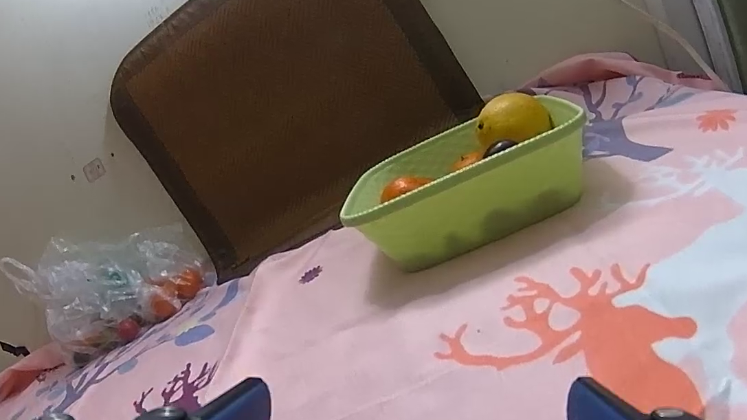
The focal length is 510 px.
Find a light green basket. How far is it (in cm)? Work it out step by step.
Pixel: (497, 220)
Opposite edges: (362, 233), (584, 127)
Apparent size = sqrt((584 - 362)**2 + (233 - 127)**2) = 246 px
True size ~ 14.8 cm
Depth = focal length * true size / apparent size = 510 * 14.8 / 246 = 30.7 cm
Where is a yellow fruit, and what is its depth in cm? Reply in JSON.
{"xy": [511, 116], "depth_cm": 36.8}
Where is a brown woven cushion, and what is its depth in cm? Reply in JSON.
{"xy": [291, 83], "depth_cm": 54.1}
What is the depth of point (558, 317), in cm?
21.9
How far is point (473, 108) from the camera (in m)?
0.563
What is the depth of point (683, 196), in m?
0.250
